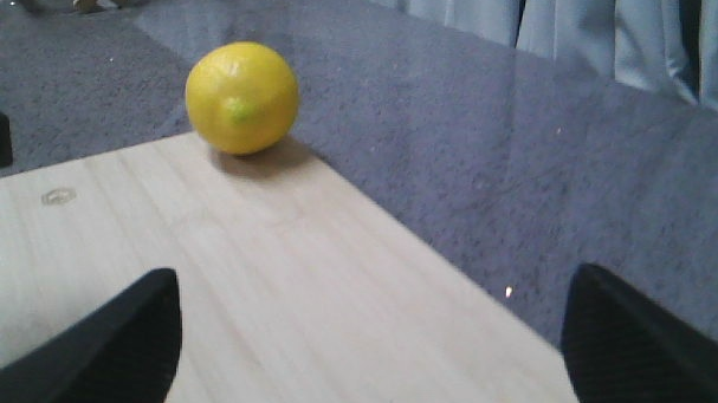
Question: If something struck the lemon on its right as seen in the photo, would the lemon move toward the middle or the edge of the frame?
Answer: the edge

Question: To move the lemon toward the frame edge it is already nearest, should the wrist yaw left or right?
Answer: right

